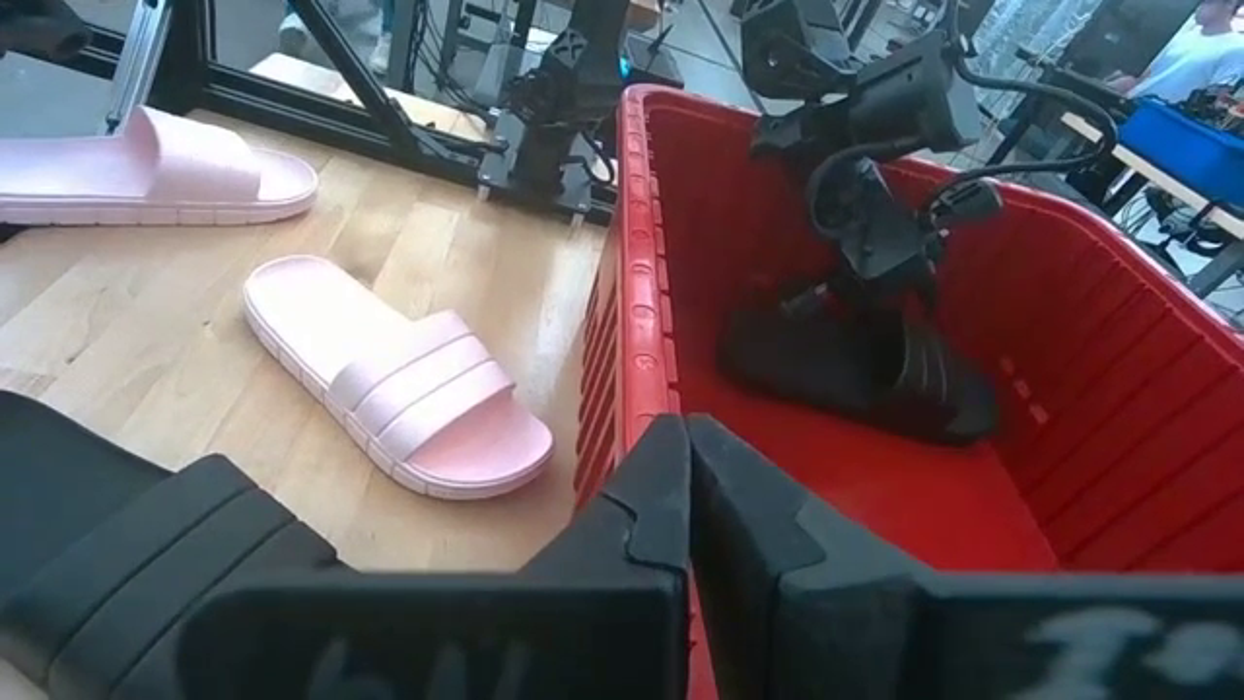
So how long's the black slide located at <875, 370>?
265 mm
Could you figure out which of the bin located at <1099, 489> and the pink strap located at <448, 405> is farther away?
the bin
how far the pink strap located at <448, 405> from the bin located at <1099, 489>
503 mm
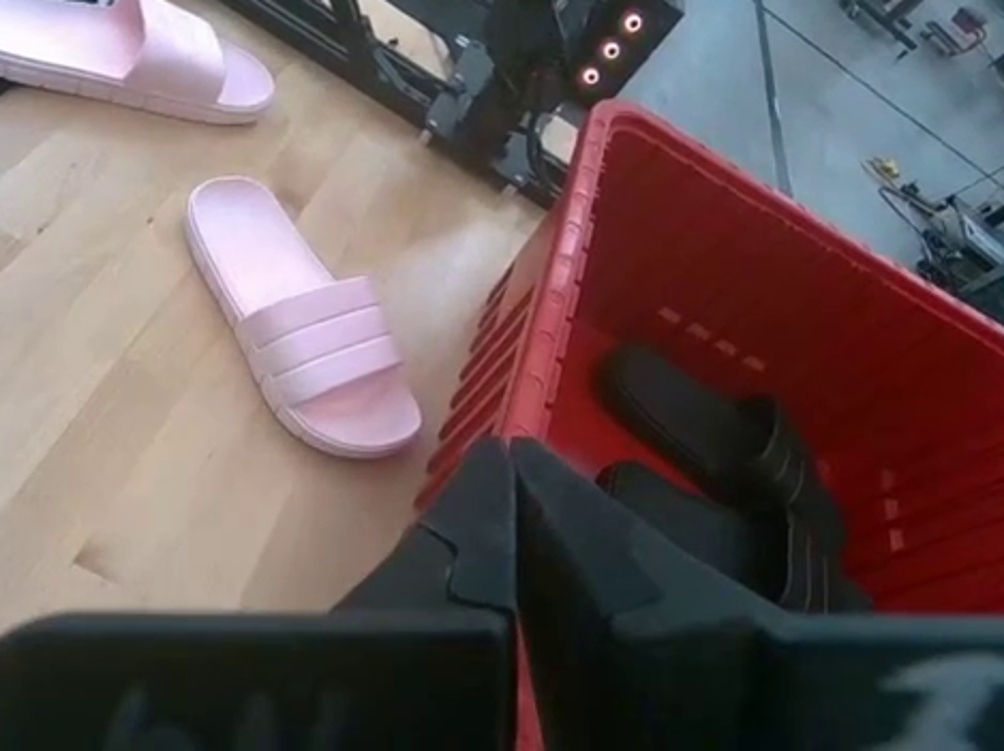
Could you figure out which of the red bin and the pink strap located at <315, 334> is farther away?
the red bin
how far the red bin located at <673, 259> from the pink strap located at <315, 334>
326 mm
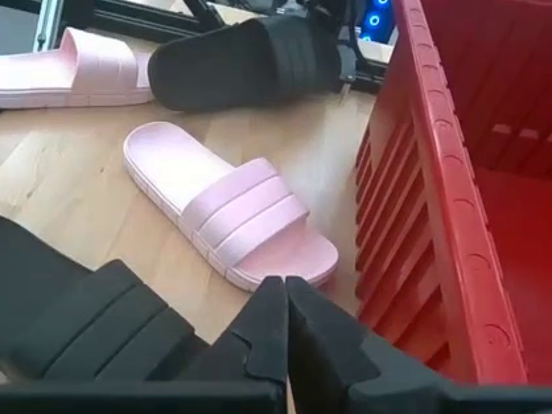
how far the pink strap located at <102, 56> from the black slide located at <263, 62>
193 mm
